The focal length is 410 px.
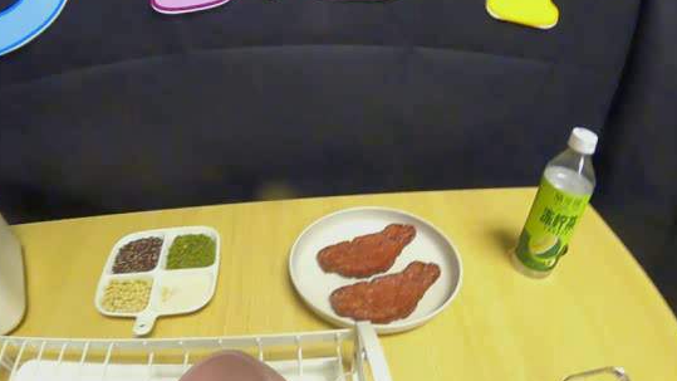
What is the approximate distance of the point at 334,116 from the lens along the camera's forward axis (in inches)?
24.62

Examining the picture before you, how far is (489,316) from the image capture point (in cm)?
41.7

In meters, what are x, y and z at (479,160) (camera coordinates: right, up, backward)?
(0.263, 0.071, -0.743)

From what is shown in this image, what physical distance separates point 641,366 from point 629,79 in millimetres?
719

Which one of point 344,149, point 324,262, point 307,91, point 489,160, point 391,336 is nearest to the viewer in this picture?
point 391,336

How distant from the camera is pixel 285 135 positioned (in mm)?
623

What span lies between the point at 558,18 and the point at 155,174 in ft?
2.478

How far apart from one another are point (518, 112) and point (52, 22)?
0.776 m

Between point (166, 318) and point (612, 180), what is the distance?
980 millimetres

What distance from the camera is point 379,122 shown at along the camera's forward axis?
2.133 feet

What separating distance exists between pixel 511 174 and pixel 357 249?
465mm

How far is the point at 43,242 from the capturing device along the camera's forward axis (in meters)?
0.507

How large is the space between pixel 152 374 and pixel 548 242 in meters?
0.458

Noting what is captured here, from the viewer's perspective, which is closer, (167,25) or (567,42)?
(167,25)

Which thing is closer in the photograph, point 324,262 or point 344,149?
point 324,262

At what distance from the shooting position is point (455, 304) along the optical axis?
0.433 metres

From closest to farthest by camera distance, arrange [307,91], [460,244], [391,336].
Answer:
[391,336] → [460,244] → [307,91]

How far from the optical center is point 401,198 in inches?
24.67

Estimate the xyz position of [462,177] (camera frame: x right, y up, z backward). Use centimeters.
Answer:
(23.6, 3.2, -75.9)

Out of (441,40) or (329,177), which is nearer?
(441,40)

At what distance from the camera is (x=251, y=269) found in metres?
0.470

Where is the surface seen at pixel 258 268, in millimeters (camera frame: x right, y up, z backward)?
(-95, -105, -472)

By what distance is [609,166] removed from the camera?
840 mm
